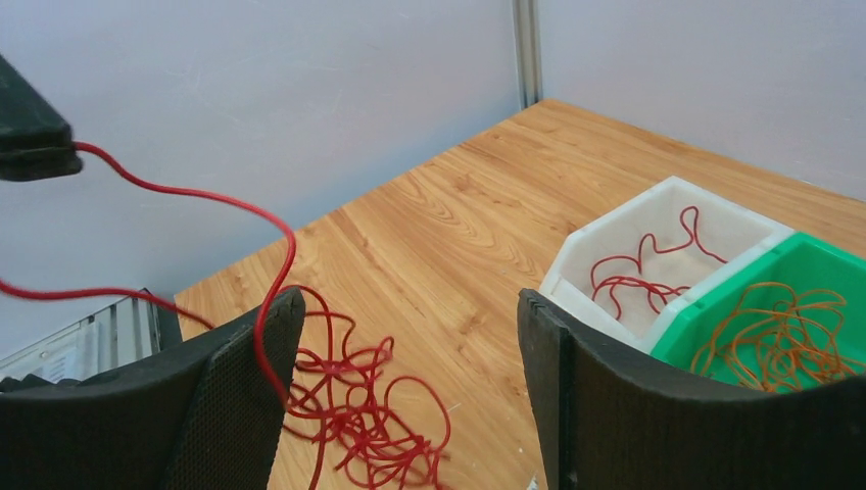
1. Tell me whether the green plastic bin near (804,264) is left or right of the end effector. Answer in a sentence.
That's right.
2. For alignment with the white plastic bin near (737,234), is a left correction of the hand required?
no
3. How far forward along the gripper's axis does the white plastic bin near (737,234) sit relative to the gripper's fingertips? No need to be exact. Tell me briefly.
Roughly 7 inches ahead of the tips.
